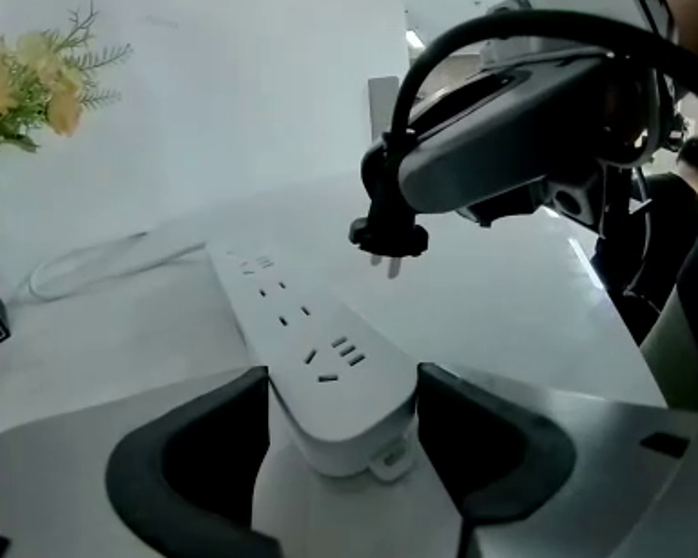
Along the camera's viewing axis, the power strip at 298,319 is 12 cm out.
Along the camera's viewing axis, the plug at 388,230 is 11 cm out.
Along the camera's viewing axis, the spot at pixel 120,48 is 23 cm out.
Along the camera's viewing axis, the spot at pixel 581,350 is 15 cm out.
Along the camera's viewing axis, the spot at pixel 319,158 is 81 cm out.
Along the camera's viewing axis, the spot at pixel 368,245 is 12 cm out.
